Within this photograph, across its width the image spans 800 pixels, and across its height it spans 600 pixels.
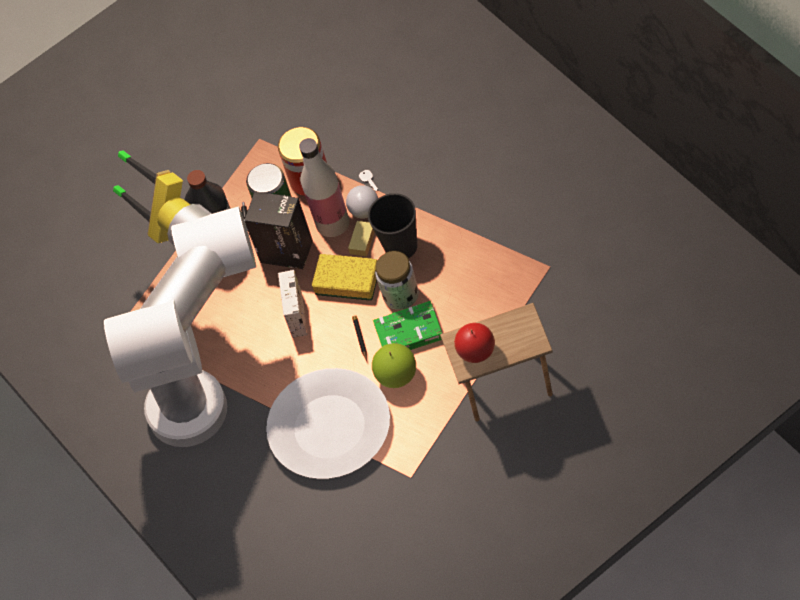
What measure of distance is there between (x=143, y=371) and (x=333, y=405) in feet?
1.28

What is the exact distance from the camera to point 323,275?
390.2 centimetres

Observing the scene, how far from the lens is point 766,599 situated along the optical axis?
13.754ft

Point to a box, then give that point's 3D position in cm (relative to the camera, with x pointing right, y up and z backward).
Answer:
(278, 230), at (-20.2, 11.6, -385.7)

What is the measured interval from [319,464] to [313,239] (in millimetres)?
443

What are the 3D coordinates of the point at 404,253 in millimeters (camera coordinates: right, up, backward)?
(8, 79, -3908)

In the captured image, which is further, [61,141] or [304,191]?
[61,141]

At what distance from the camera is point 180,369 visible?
3.64m

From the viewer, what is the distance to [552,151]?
157.59 inches

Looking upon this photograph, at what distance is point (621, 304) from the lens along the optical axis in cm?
382.1

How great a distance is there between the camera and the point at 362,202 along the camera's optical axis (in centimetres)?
394.3

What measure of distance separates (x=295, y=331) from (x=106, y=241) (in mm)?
414

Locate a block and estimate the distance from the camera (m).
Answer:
(361, 239), 3.943 m

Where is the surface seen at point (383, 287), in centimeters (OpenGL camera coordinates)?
(-2.7, 2.1, -382.5)

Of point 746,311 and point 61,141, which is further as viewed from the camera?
point 61,141

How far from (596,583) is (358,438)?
0.72 meters

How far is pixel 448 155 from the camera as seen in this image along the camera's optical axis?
4.03 metres

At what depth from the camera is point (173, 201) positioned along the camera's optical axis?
3.72 metres
